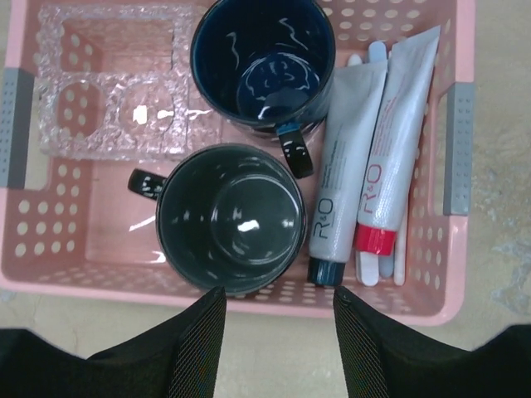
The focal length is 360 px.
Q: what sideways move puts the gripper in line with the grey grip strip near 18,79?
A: left: 0.171 metres
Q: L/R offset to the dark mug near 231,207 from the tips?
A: left: 0.039 metres
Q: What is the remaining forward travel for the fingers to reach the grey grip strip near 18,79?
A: 0.147 metres
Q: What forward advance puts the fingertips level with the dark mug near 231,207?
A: 0.129 metres
